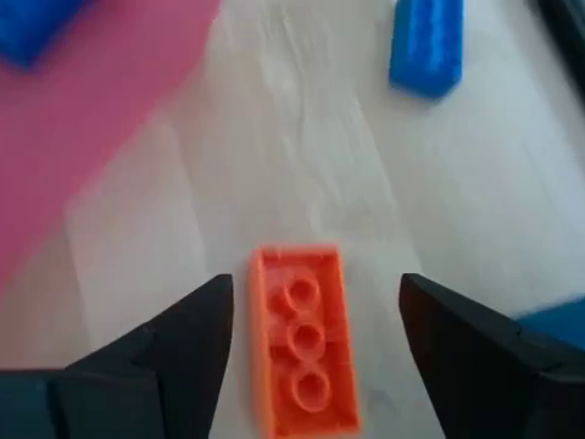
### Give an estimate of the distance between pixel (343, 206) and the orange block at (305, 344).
The actual distance between pixel (343, 206) and the orange block at (305, 344) is close to 6.8 centimetres.

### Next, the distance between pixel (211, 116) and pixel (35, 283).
Between pixel (211, 116) and pixel (35, 283), the distance is 9.6 centimetres.

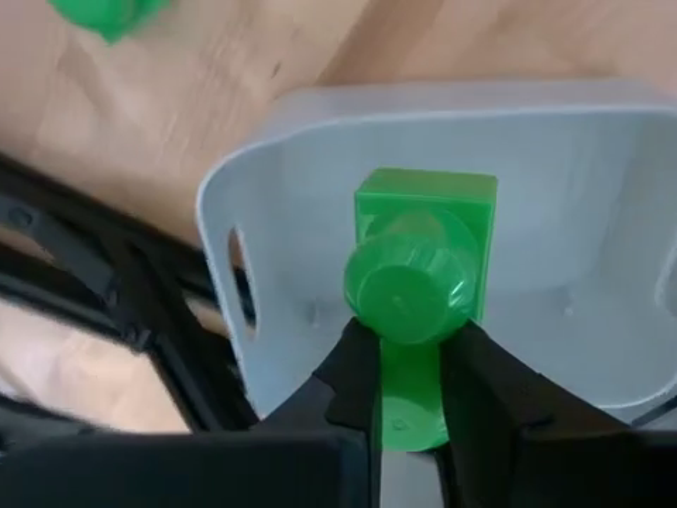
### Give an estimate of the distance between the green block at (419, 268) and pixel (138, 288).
The actual distance between the green block at (419, 268) and pixel (138, 288) is close to 16.9 centimetres.

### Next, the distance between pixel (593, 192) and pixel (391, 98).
Between pixel (593, 192) and pixel (391, 98), the distance is 13.6 centimetres.

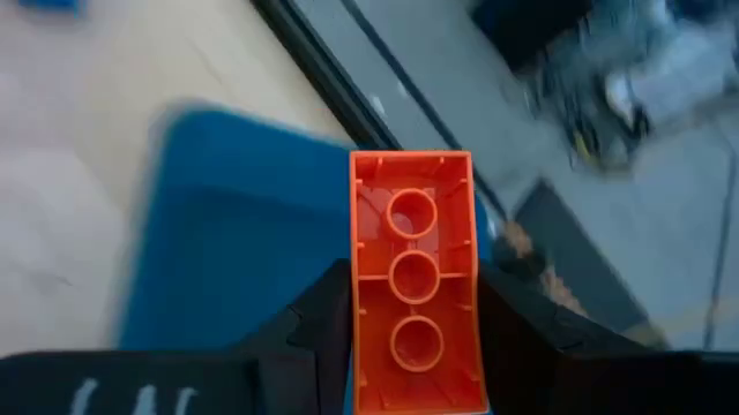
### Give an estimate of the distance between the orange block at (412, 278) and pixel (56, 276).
The actual distance between the orange block at (412, 278) and pixel (56, 276) is close to 17.2 centimetres.

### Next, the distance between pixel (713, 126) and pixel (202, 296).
Between pixel (713, 126) and pixel (202, 296), the distance is 483.1 centimetres.

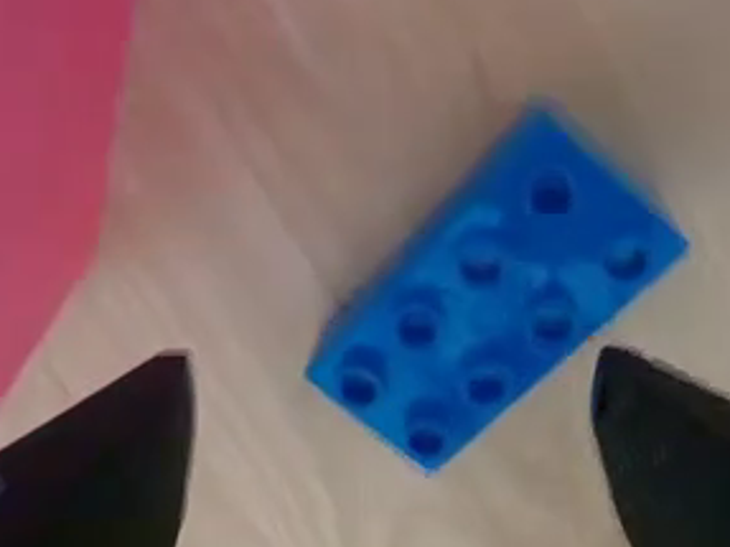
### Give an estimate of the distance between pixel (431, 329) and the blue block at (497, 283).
The actual distance between pixel (431, 329) and the blue block at (497, 283) is close to 1.5 centimetres.

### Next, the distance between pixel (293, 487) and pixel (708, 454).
Between pixel (293, 487) and pixel (708, 454), the distance is 12.1 centimetres.

